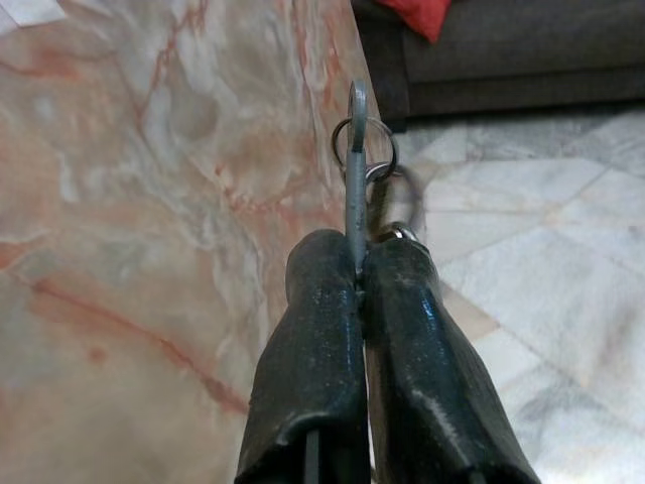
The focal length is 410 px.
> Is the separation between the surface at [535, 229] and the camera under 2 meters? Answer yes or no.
yes
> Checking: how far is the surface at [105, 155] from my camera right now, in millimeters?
Close to 270 millimeters.
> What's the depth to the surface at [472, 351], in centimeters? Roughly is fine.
About 6 centimeters from the camera.
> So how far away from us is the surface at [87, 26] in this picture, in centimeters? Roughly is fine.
Approximately 26 centimeters.
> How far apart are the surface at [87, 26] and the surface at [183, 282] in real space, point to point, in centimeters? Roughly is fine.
Just about 19 centimeters.
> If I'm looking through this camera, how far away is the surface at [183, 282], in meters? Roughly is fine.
Approximately 0.33 meters.
